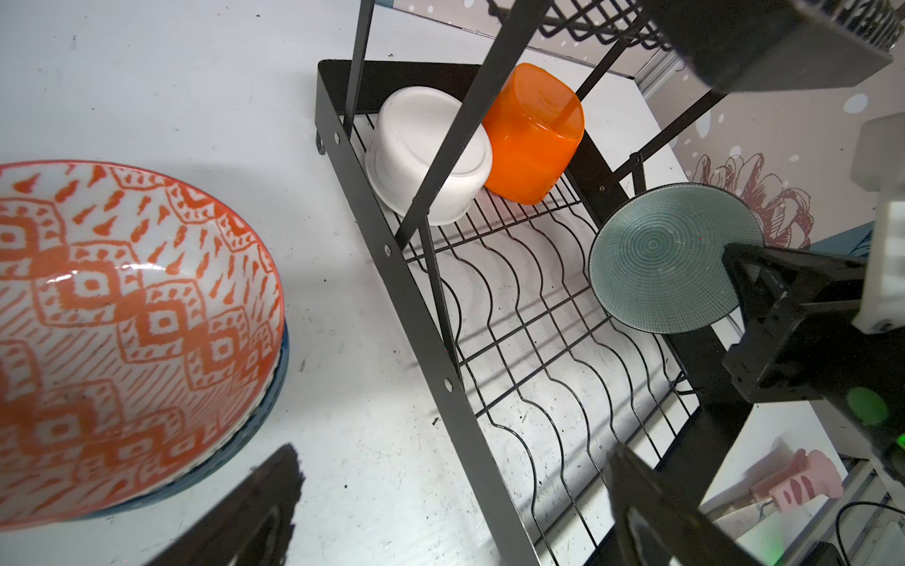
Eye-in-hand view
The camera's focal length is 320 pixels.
Operator: So, the orange bowl near column 535, row 116 or the orange-red patterned bowl near column 143, row 293, which would you say is farther from the gripper's fingertips?
Robot: orange bowl
Operator: For the orange-red patterned bowl near column 143, row 293 to end up at the white bowl near column 419, row 111, does it shift right or left?
Robot: right
Operator: Can you tell me whether the gripper should move up or down in the image to get away from the white bowl near column 419, row 111?
Robot: down
Operator: Which is it for the white bowl near column 419, row 111 to reach the orange-red patterned bowl near column 143, row 293: farther from the camera, or closer to it?
Robot: closer
